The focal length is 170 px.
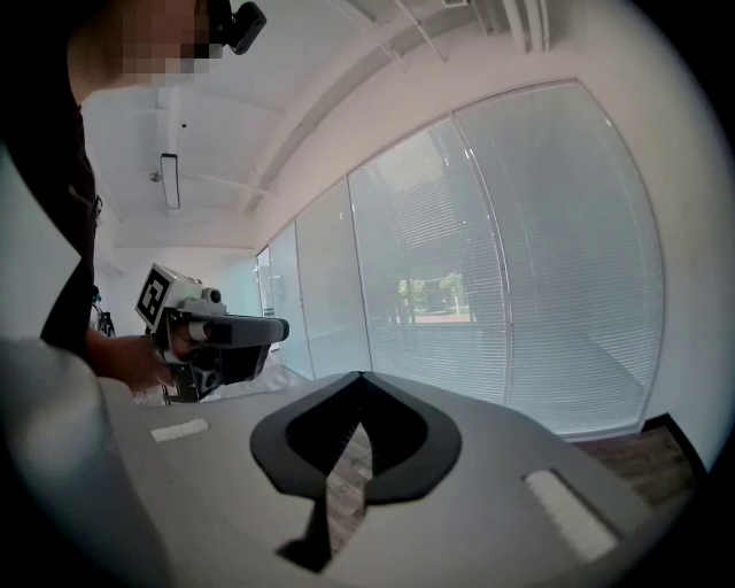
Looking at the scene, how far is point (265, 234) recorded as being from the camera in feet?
9.66

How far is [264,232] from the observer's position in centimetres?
297.4

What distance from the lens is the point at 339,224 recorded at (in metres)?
1.74

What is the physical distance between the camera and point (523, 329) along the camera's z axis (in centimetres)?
84.0

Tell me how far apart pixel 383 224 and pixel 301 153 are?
207.8 centimetres

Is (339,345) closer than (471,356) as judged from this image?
No

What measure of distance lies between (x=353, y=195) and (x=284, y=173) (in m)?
1.89

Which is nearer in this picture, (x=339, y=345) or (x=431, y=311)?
(x=431, y=311)

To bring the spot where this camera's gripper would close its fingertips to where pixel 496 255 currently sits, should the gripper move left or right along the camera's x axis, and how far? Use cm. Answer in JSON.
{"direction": "right", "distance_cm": 81.6}

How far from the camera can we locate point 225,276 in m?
2.88

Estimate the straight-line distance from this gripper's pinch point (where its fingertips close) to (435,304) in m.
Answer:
1.20

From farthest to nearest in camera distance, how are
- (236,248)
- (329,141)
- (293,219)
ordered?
(236,248), (293,219), (329,141)

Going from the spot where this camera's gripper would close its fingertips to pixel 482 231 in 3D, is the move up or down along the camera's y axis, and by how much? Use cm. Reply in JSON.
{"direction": "up", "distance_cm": 42.7}

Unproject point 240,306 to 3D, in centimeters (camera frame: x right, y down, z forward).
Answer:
(-255.8, 33.9, 305.5)

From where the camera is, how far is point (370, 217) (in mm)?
1498

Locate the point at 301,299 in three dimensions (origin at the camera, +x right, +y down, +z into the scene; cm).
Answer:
(-88.1, 13.2, 223.9)

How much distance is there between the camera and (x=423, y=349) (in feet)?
4.16

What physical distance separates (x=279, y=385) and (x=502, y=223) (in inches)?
116.35

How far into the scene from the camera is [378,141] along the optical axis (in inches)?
54.21

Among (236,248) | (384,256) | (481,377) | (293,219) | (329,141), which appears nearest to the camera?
(481,377)

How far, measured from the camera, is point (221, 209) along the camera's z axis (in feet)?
9.28

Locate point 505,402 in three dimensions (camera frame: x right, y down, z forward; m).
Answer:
(0.953, 0.781, 0.883)

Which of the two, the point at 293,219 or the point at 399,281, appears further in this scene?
the point at 293,219

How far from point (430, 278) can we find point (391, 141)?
1.29 meters

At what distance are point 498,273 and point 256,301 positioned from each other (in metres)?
3.99

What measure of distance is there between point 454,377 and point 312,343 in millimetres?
1691

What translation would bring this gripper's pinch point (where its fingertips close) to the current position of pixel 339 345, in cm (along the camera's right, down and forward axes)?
(-29.9, 55.7, 172.9)
